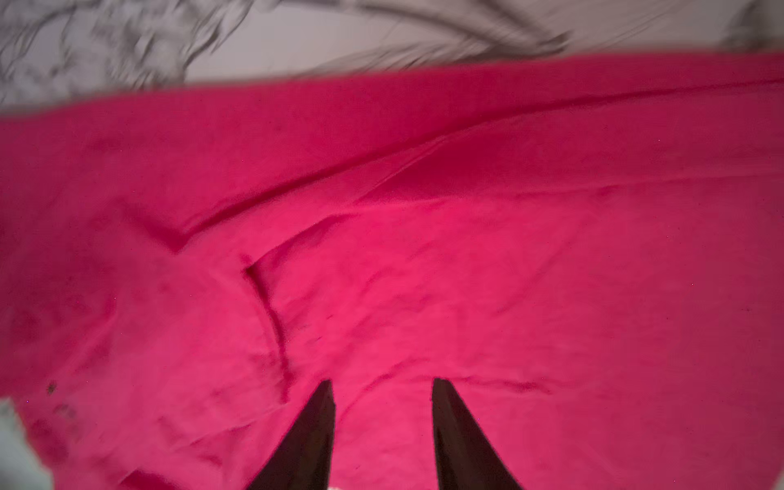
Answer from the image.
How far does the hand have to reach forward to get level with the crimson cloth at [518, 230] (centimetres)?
10.5

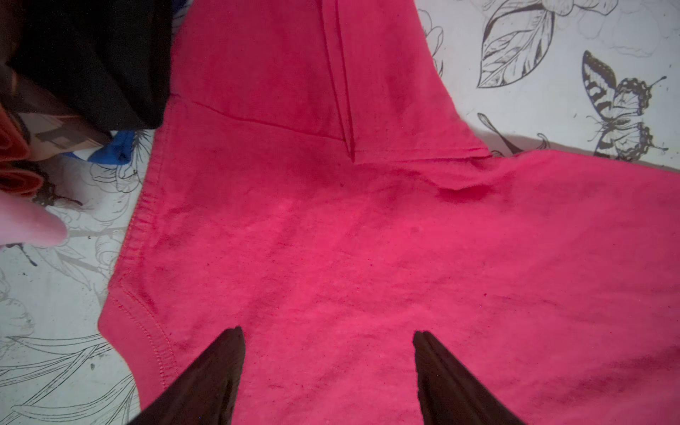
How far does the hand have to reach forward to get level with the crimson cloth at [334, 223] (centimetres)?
7.5

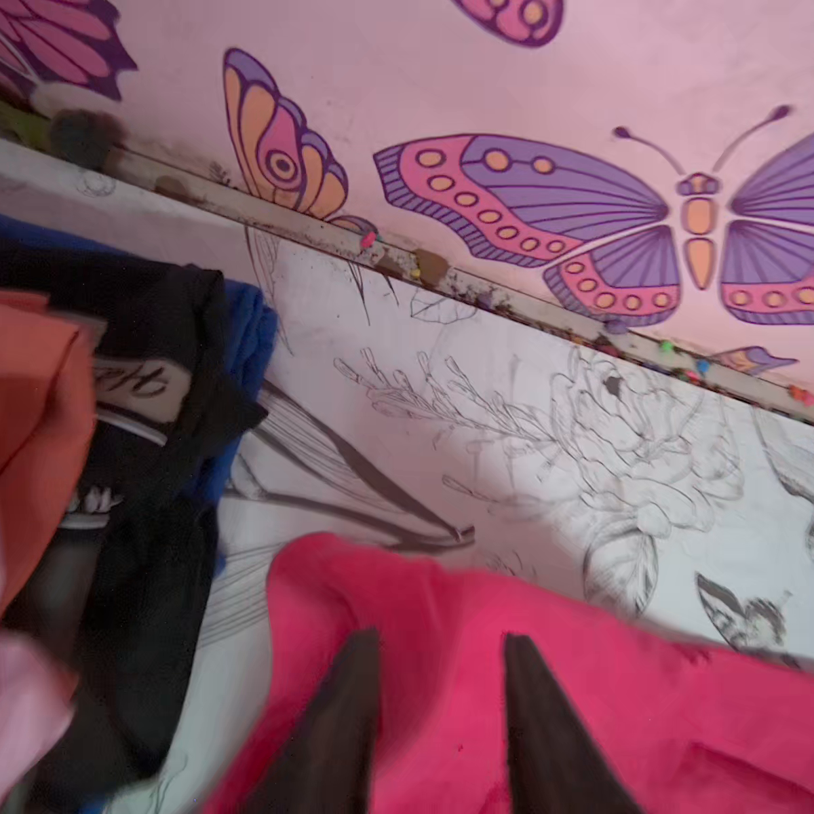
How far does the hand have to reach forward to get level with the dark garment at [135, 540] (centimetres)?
7.6

